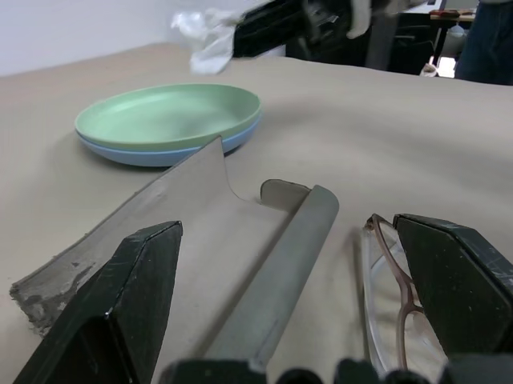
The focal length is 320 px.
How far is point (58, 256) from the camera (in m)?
0.125
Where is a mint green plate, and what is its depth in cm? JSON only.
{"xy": [166, 118], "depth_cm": 36.8}
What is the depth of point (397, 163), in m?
0.297
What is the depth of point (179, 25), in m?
0.244
